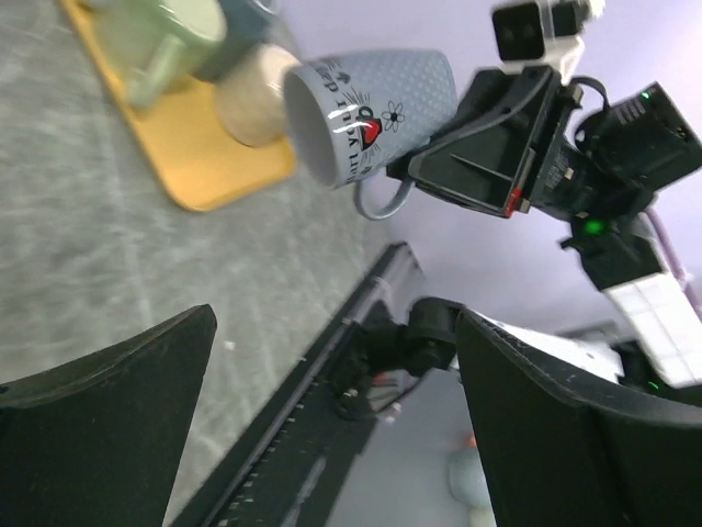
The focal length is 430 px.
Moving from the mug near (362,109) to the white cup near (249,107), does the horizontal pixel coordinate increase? No.
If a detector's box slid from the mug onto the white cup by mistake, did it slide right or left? Left.
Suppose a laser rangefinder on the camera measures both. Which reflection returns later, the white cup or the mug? The white cup.
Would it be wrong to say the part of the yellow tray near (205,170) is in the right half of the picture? Yes.
